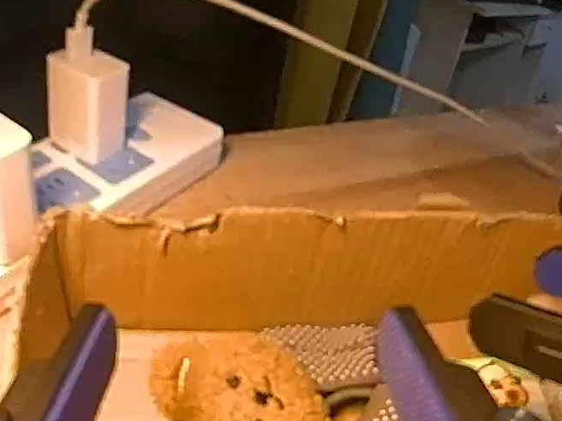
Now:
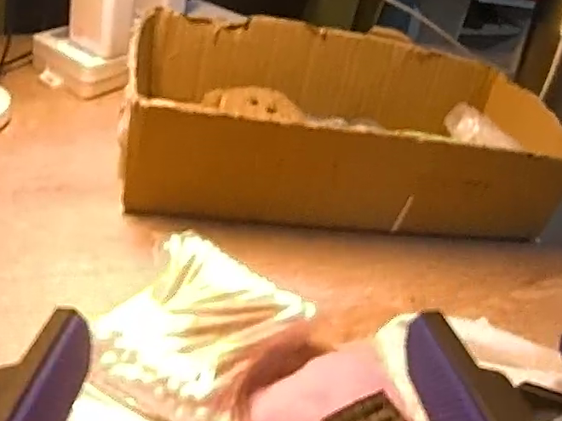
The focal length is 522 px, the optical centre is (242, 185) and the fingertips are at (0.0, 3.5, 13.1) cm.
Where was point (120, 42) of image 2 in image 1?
[20, 238]
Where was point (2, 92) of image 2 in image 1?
out of view
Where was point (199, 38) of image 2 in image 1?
[138, 249]
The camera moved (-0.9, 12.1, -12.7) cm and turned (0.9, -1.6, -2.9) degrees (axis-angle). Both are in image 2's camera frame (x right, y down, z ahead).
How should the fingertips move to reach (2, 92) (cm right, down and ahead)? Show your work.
Same point in image 1: out of view, so can't triangulate
Depth: about 31.1 cm
Right of the camera: about -15.7 cm
Down from the camera: about -6.1 cm
From the fingertips = (right, down, depth) - fingertips = (-15.7, -6.1, 31.1) - (0.0, 3.5, 13.1) = (-15.7, -9.6, 18.0) cm
Would closing now pinch that exact spot? no
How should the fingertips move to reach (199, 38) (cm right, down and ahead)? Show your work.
Same point in image 1: (138, 249)
Lens distortion: small
Corrected for the turn = (138, 249) rotated by (-0.9, 1.6, 2.9) degrees = (150, 252)
Parallax in y = 252 - 38 = 214 px
Pixels from centre = 252 - 185 = 67 px
Depth = (focal length * move down - pixels from centre * move ahead) / parallax = (522 * 12.1 - 67 * (-12.7)) / 214 = (6316.2 - (-850.9)) / 214 = 7167.1 / 214 = 33.5 cm
Right of the camera: about -2.8 cm
Down from the camera: about -9.7 cm
From the fingertips = (right, down, depth) - fingertips = (-2.8, -9.7, 33.5) - (0.0, 3.5, 13.1) = (-2.8, -13.2, 20.4) cm
Would closing now pinch that exact spot? no
